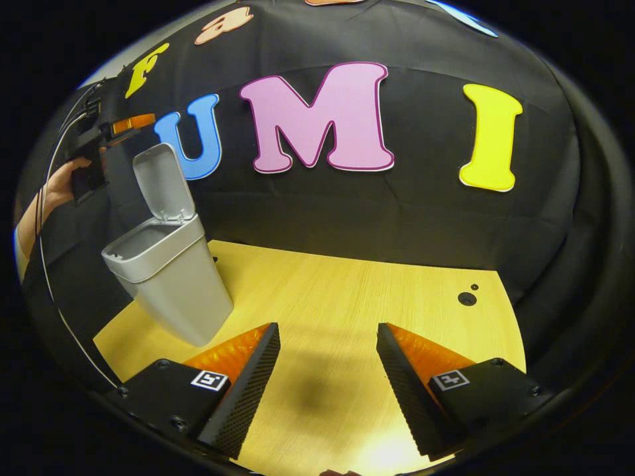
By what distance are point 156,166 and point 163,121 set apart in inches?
15.50

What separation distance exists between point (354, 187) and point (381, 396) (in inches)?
20.66

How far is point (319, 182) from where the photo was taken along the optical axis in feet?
1.72

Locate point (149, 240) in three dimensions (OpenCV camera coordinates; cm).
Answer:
(-43.0, 0.5, 41.8)

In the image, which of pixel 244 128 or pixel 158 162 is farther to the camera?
pixel 244 128

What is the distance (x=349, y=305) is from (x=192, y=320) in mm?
373

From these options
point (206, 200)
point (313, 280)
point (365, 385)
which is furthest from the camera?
point (206, 200)

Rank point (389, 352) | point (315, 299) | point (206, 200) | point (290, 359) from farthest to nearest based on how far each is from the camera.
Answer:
point (206, 200)
point (315, 299)
point (290, 359)
point (389, 352)

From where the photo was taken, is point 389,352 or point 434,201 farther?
point 434,201

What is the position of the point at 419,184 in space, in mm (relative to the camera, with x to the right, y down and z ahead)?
(238, -144, 443)

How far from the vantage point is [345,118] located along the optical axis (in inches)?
15.68

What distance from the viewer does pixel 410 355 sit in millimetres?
93

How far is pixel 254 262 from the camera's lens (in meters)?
0.70

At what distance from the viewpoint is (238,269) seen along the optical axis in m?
0.67

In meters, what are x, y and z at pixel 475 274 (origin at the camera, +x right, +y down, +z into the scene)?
(0.502, 0.126, 0.529)

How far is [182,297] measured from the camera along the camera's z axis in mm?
344

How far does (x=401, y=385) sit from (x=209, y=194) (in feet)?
2.53

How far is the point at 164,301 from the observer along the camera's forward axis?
0.997 ft

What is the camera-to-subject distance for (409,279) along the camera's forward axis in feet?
1.84

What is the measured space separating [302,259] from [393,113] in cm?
55.3

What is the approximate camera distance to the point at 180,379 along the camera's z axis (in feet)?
0.18

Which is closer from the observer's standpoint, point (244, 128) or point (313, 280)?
point (244, 128)

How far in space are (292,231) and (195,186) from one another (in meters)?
0.41
